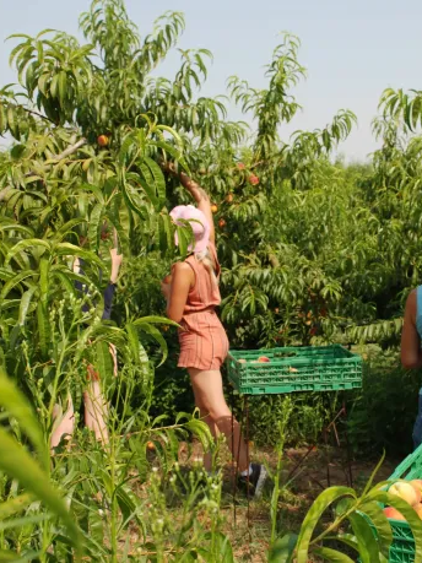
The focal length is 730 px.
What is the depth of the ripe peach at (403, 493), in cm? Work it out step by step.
Opposite edges: (390, 485), (418, 502)
True size ≈ 8.8 cm
Apparent size = √((418 − 390)² + (502 − 485)²) = 33 px
Depth = focal length × true size / apparent size = 730 × 8.8 / 33 = 194.7 cm
